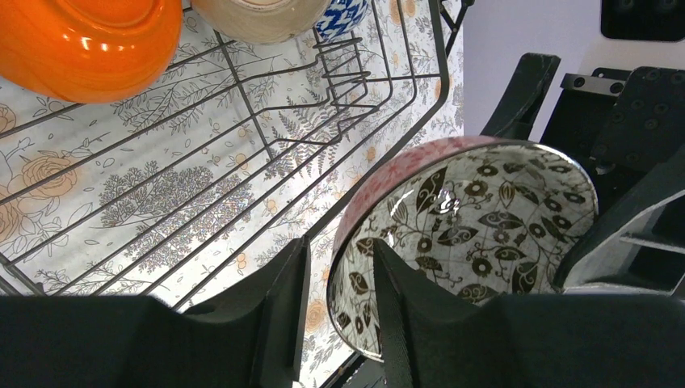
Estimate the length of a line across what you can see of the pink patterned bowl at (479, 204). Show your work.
Physical size ≈ 10.8 cm
Edges: (329, 281), (588, 177)
Size in the image = √((588 - 329)² + (281 - 177)²) = 279 px
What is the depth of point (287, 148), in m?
0.368
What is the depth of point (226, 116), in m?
0.308
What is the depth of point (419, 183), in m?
0.166
